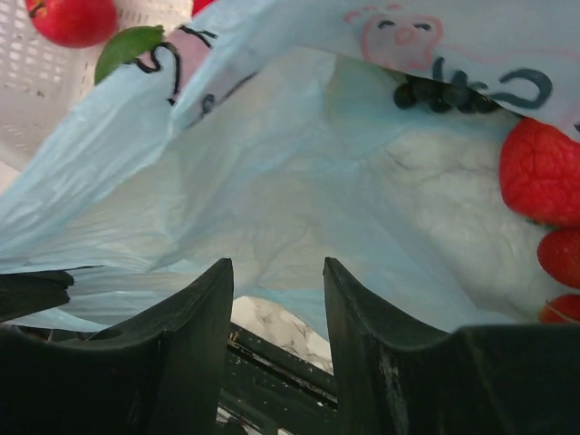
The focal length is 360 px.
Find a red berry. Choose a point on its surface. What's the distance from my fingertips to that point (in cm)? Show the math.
Where the fingertips would meet: pixel (277, 266), depth ≈ 14.9 cm
Red berry: pixel (540, 158), depth ≈ 19.2 cm
Forward = object depth − fingertip depth = 19.2 − 14.9 = 4.3 cm
Right of the fingertips ≈ 14.1 cm
Down from the fingertips ≈ -5.3 cm
Straight-line distance = √(forward² + right² + down²) = √(4.3² + 14.1² + (-5.3)²) = 15.7 cm
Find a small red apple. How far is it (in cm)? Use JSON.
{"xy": [71, 23], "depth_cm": 33.4}
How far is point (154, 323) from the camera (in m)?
0.08
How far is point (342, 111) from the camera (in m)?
0.28
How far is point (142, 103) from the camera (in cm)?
10.9
